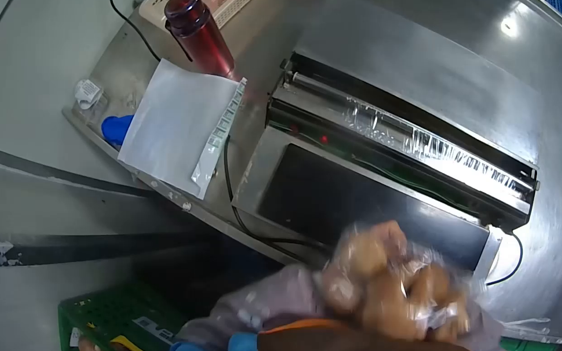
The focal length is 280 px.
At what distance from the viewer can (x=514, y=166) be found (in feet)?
1.161

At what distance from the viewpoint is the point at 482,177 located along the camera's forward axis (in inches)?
14.23

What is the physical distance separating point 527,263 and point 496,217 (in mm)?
261

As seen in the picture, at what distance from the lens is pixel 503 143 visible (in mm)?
358

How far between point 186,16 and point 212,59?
0.459ft

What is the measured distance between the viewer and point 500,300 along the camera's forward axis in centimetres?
45.0

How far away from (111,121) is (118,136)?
7.1 cm

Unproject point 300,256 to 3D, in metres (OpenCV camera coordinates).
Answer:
(0.035, 0.163, 0.550)

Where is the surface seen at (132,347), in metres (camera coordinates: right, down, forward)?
(-0.297, 0.315, 0.392)

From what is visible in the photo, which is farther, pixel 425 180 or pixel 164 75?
pixel 164 75

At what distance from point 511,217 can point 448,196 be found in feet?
0.421

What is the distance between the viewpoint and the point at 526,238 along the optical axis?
1.511 feet

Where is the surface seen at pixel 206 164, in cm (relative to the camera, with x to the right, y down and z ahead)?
(-14.8, -2.1, 53.8)

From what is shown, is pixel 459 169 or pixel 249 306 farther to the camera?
pixel 459 169

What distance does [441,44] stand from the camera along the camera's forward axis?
41.7 centimetres

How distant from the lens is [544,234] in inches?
17.67

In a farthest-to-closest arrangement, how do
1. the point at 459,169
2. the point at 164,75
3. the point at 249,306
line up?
the point at 164,75 > the point at 459,169 > the point at 249,306

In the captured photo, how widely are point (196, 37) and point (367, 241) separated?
451 mm

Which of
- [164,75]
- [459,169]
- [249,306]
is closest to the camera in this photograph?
[249,306]

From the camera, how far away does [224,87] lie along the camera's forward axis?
55.9cm

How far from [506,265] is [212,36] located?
0.775m

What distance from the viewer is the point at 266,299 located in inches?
12.02
